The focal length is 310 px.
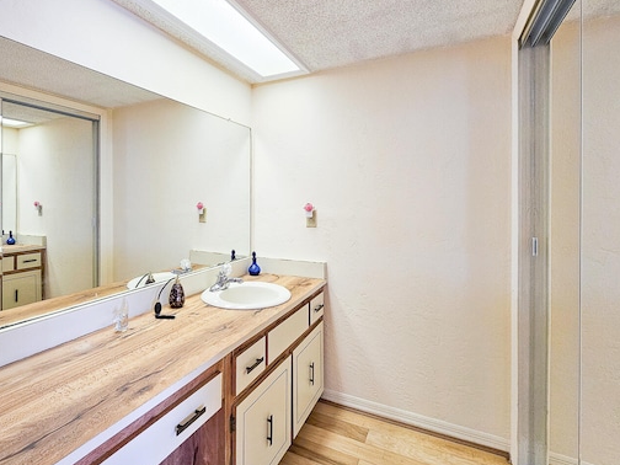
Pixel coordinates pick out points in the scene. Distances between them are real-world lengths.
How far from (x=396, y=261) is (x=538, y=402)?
921 millimetres

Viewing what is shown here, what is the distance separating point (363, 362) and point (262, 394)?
93 centimetres

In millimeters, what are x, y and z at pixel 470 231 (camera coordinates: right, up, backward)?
(890, 16, -1873)

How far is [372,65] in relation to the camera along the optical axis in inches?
77.1

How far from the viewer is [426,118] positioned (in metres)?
1.88

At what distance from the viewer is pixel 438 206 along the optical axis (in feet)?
6.27

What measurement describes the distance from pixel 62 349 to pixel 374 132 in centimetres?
192

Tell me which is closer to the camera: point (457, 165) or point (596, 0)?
point (596, 0)

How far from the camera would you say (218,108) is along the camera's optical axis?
196 cm

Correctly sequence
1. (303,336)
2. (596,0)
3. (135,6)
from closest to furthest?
(596,0) < (135,6) < (303,336)

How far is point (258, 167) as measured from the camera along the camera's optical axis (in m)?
2.30

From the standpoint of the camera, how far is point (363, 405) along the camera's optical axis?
2168 mm

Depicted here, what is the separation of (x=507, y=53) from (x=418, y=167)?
74 cm

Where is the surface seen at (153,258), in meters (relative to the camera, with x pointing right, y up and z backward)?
(-0.86, -0.14, -1.62)

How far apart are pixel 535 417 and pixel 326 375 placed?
112 cm

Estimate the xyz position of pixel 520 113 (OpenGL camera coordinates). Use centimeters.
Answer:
(105, 61, -165)

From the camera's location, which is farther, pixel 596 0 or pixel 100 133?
pixel 100 133

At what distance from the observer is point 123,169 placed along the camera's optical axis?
4.68 ft

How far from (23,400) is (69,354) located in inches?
10.3

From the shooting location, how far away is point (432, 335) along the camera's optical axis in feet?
6.51

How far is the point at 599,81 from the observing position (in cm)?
113

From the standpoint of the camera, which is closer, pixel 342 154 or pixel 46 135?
pixel 46 135

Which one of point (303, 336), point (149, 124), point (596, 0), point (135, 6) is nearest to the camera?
point (596, 0)
